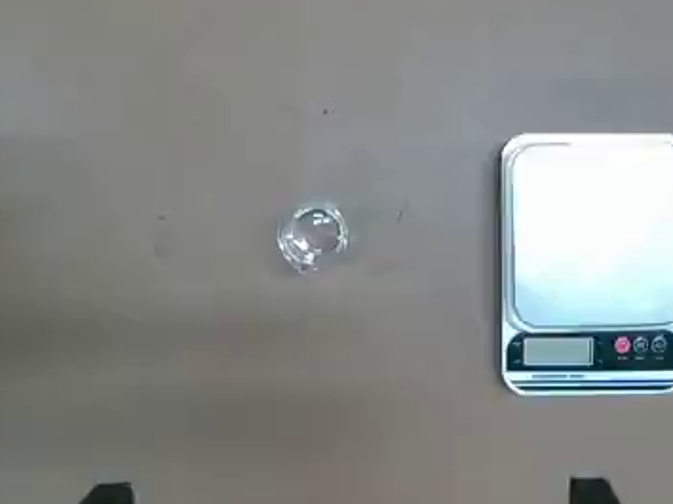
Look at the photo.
From the camera's view, which side of the cup, left or right, is nearer to the gripper?
Answer:
right
Someone directly behind the camera, looking where it looks, wants to face the scale seen at (596, 261). Should they turn right or left?
Answer:
right
